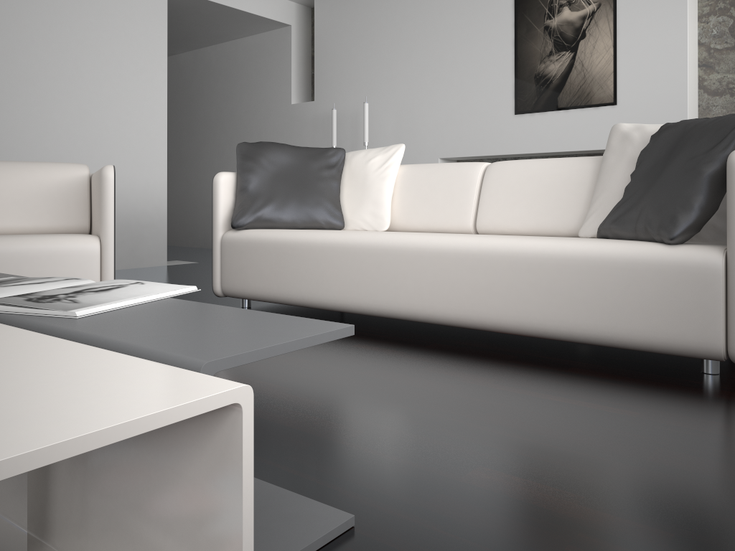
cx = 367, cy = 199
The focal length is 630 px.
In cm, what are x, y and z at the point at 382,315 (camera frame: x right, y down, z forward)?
(6, 45, 247)

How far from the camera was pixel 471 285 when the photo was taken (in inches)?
87.4

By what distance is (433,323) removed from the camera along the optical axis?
2341 millimetres

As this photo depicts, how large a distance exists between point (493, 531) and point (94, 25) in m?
4.67

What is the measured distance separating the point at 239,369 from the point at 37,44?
3456 millimetres

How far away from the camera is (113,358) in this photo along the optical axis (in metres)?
0.78

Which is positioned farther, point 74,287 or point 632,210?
point 632,210

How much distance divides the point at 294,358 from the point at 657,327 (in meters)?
1.12

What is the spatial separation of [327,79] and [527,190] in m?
3.55

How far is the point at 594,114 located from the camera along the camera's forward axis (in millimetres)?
4362

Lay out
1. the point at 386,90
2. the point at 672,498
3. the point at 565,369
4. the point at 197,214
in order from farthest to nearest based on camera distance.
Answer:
1. the point at 197,214
2. the point at 386,90
3. the point at 565,369
4. the point at 672,498

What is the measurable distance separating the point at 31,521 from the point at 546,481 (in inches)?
33.4

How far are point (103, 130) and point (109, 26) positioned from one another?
78cm

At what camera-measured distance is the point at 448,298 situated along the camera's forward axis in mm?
2274

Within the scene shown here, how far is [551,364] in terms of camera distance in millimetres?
1977

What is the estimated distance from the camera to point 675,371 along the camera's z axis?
6.24ft

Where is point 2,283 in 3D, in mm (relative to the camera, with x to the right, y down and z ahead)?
(-800, 184, 1386)

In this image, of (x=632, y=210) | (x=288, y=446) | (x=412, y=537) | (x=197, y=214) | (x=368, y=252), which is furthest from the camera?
(x=197, y=214)

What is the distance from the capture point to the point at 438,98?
5160 mm

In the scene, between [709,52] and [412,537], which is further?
[709,52]

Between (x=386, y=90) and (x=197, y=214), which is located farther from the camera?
(x=197, y=214)

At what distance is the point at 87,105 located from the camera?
462cm

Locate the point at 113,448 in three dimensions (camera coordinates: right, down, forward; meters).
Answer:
(-0.33, 0.32, 0.81)
